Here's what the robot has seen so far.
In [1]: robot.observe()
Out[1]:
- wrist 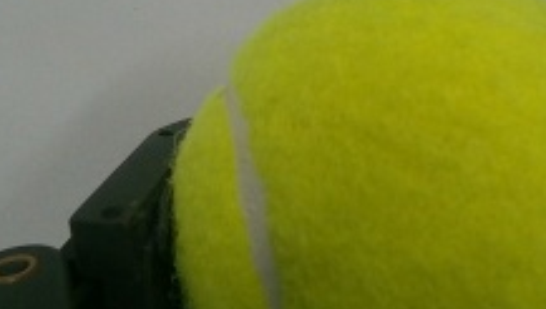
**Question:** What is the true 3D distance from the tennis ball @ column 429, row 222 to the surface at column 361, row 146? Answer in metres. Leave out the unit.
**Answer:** 0.009

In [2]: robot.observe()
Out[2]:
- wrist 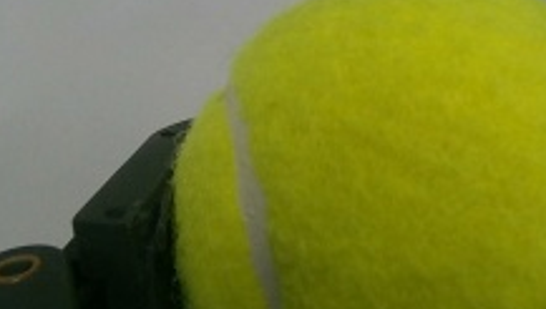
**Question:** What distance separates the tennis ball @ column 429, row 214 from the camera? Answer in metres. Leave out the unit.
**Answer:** 0.047

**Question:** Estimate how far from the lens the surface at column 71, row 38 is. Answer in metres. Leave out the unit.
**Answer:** 0.185

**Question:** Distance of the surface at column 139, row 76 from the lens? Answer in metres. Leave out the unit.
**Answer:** 0.183

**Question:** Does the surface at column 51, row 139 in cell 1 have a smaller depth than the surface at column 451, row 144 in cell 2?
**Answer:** No.

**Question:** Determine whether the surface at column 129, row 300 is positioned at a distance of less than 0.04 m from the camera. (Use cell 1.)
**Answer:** No.

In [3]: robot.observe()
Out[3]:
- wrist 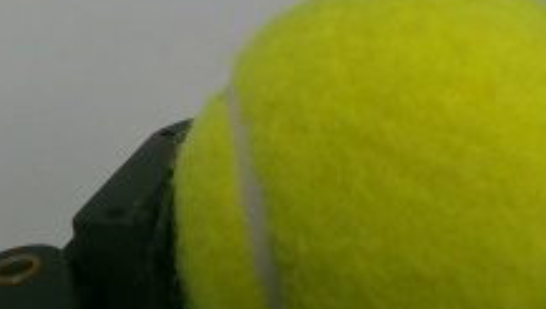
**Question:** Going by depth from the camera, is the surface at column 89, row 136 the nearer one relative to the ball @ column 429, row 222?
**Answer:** No.

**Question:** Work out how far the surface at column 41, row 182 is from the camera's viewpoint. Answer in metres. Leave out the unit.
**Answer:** 0.192

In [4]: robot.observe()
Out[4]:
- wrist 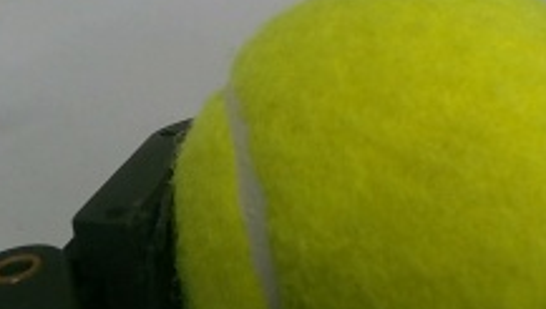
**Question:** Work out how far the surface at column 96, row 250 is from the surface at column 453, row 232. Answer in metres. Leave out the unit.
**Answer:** 0.049

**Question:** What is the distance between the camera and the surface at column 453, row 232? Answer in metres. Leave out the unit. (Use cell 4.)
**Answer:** 0.047

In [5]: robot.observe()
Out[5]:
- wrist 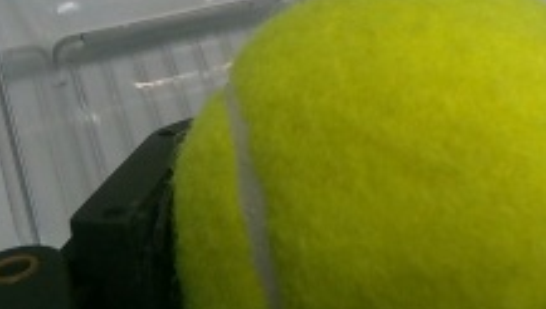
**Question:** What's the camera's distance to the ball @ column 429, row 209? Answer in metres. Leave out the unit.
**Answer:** 0.048

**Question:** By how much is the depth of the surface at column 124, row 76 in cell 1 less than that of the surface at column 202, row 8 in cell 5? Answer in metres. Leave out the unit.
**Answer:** 0.089

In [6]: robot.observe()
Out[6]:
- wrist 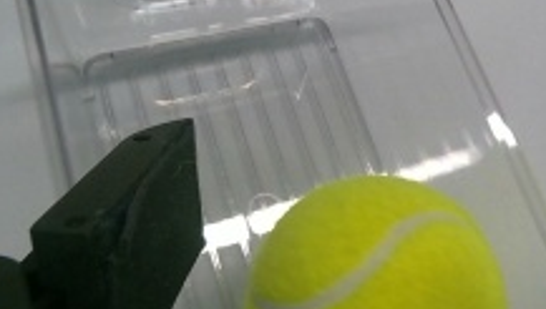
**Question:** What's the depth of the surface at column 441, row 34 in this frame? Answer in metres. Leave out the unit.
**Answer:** 0.228

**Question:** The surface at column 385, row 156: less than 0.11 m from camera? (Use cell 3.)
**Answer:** Yes.

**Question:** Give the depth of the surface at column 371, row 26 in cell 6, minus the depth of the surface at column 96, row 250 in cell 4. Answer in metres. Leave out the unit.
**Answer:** 0.150

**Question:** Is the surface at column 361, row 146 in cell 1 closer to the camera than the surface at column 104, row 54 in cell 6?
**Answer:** Yes.

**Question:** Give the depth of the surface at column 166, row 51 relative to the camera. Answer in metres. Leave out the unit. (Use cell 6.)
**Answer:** 0.212

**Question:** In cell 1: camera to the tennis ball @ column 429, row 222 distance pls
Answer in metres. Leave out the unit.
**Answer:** 0.048

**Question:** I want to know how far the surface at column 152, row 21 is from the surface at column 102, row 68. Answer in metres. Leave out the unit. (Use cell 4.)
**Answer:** 0.029

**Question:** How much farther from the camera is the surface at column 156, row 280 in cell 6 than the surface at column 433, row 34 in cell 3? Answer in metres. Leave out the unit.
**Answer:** 0.033

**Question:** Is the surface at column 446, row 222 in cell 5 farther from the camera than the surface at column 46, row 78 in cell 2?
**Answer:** No.

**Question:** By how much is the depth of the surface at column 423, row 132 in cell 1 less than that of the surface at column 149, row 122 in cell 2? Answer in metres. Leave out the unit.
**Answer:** 0.130

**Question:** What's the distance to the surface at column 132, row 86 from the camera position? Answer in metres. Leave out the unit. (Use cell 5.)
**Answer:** 0.197

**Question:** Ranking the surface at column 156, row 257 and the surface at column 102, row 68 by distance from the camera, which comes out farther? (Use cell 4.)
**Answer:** surface at column 102, row 68

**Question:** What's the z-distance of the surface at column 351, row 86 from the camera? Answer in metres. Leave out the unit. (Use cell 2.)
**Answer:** 0.050

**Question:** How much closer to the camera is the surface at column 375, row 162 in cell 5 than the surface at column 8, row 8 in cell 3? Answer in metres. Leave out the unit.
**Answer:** 0.162

